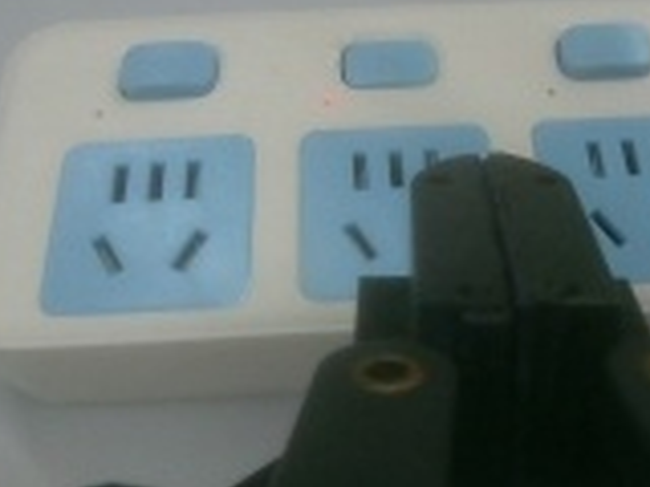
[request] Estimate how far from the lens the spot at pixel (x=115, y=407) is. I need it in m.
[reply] roughly 0.170 m
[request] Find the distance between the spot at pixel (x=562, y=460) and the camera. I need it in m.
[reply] roughly 0.080 m
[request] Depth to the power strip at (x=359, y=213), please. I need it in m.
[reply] roughly 0.152 m
